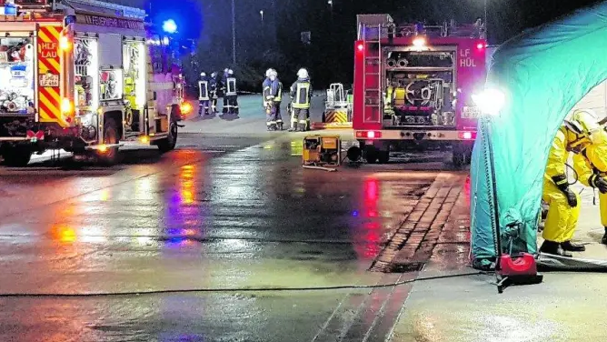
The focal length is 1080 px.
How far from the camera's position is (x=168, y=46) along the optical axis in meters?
24.6

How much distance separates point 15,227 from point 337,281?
4.73 m

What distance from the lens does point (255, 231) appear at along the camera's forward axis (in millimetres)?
11973

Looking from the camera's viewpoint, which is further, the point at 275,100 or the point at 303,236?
the point at 275,100

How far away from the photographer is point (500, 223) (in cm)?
902

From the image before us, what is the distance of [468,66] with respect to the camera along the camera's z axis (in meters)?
20.6

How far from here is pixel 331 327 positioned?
300 inches

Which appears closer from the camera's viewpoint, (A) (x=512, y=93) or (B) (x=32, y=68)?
(A) (x=512, y=93)

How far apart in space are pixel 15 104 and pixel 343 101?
1365cm

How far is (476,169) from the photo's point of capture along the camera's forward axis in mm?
9388

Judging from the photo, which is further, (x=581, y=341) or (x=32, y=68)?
(x=32, y=68)

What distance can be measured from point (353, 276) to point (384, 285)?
0.45 meters

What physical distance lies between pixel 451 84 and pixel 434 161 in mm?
1553

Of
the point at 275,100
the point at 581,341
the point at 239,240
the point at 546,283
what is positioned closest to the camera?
the point at 581,341

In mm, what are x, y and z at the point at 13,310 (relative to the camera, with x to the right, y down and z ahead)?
(-2174, 1041, 8152)

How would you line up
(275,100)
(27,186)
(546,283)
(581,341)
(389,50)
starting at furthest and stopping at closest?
1. (275,100)
2. (389,50)
3. (27,186)
4. (546,283)
5. (581,341)

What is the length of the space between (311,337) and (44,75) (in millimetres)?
12732

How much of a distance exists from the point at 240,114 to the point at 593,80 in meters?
35.2

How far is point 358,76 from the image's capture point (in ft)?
67.4

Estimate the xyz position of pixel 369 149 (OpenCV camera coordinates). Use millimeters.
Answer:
(1264, -416, 20859)

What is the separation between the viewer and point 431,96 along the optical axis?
21.3 meters

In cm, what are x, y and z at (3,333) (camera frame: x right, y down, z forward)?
(-205, 111, 746)

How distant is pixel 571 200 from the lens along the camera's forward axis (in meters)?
9.56
